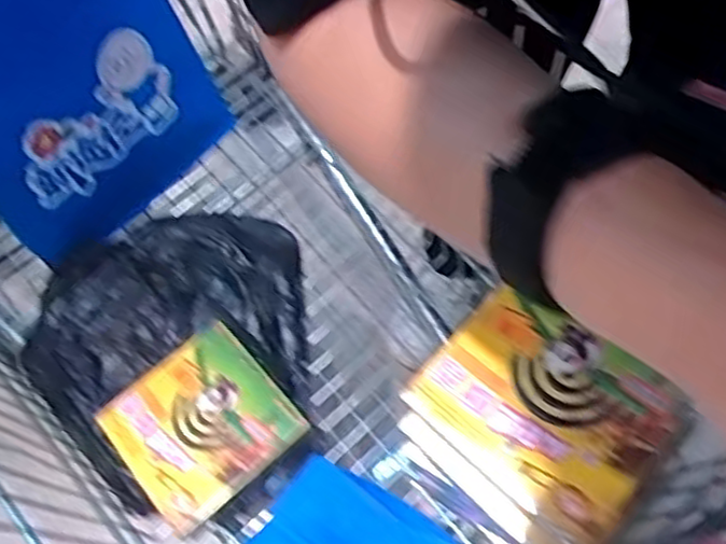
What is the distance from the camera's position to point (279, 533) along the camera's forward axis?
0.64 meters

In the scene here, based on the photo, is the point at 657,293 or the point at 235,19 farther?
the point at 235,19

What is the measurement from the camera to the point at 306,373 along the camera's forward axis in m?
0.71

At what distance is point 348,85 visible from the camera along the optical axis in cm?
26.6

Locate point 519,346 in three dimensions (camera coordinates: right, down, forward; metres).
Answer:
(0.103, 0.048, 0.483)

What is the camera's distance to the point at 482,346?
0.49m

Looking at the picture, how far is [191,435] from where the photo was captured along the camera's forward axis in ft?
2.25

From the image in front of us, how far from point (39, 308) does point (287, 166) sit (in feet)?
1.00

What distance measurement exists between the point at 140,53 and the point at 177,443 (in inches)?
14.62

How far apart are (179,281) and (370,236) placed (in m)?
0.20

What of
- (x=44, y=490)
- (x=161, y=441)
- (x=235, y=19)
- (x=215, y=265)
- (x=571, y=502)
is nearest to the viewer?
(x=571, y=502)

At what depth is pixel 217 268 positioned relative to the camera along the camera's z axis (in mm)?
763

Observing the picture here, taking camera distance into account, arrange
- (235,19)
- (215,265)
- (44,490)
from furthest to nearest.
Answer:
(235,19) > (215,265) > (44,490)

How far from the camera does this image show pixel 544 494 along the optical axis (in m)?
0.44

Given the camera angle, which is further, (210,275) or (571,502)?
(210,275)

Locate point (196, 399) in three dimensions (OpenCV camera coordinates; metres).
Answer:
(-0.148, 0.113, 0.698)

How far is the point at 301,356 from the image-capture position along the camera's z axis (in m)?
0.72

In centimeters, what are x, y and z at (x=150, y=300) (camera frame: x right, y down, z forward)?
(-21.2, 2.6, 77.6)

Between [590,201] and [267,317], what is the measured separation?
0.56 meters

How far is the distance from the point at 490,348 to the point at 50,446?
1.245 ft

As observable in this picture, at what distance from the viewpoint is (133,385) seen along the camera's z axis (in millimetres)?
710

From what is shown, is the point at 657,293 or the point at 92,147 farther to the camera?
the point at 92,147
